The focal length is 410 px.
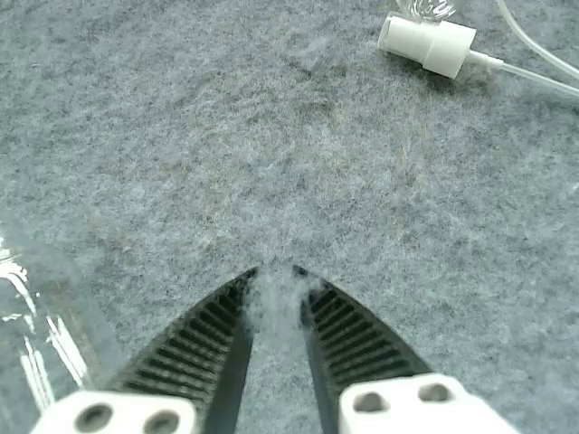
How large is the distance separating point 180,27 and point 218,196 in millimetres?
98

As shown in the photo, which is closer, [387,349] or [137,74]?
[387,349]

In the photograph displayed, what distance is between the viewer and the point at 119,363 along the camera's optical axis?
16.0 centimetres

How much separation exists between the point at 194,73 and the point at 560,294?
194 millimetres

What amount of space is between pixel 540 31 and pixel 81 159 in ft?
0.788

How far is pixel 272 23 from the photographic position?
0.215 meters

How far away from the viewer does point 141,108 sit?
19.8 cm

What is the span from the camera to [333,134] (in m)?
0.194

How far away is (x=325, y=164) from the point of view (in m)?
0.189

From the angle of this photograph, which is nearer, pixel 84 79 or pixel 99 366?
pixel 99 366

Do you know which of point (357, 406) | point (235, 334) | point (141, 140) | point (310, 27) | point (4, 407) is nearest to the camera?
point (357, 406)

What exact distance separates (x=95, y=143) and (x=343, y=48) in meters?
0.131

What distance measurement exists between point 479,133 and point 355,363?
0.483 feet

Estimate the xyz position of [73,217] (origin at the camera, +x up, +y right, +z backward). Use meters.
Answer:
(-0.001, -0.095, -0.180)

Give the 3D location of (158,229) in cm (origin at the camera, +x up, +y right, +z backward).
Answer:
(-0.6, -5.7, -17.8)

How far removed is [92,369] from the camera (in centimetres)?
15.9

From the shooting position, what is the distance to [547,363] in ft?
0.530

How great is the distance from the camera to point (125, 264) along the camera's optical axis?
6.82 inches

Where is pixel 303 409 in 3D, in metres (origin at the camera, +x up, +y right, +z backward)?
(-0.073, 0.005, -0.155)

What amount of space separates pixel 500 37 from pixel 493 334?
0.151 meters

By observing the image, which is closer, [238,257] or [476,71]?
[238,257]

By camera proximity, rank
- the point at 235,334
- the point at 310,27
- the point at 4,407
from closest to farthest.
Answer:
the point at 235,334
the point at 4,407
the point at 310,27

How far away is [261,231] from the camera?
17.8cm
